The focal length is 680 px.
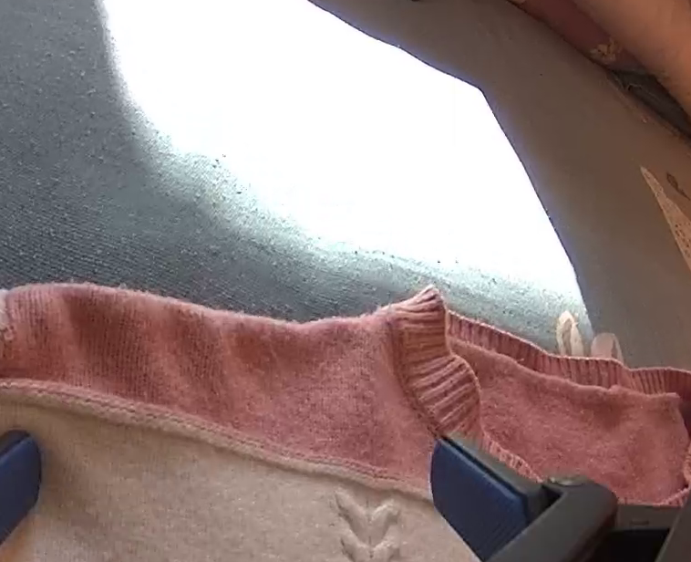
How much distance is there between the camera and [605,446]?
27.8 cm

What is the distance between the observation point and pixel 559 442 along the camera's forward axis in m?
0.264

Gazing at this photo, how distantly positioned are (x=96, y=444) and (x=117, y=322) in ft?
0.110

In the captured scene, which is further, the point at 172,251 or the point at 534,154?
the point at 534,154

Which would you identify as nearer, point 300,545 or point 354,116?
point 300,545

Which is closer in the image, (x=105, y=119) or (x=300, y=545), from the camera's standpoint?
(x=300, y=545)

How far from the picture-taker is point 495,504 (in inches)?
4.59

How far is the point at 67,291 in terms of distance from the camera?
16.3 centimetres

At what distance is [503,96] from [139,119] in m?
0.318

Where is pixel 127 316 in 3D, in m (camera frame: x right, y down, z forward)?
(-0.057, 0.009, 0.172)

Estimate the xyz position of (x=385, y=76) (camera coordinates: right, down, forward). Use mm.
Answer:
(25, -118, 383)

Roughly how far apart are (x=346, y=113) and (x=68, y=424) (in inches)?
8.82

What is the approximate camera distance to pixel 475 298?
0.957 ft

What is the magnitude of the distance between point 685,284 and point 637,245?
0.060 m

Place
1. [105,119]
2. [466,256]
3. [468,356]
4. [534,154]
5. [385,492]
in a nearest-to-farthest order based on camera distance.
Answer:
1. [385,492]
2. [105,119]
3. [468,356]
4. [466,256]
5. [534,154]

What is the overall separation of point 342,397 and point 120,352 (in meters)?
0.073

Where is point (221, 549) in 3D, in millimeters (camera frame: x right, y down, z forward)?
(-29, 67, 157)

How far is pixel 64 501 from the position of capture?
137mm

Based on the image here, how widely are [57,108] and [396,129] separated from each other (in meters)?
0.181

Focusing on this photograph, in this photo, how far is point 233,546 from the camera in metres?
0.159

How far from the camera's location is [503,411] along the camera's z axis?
0.253 metres

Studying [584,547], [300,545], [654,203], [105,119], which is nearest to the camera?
[584,547]

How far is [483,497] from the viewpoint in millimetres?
121
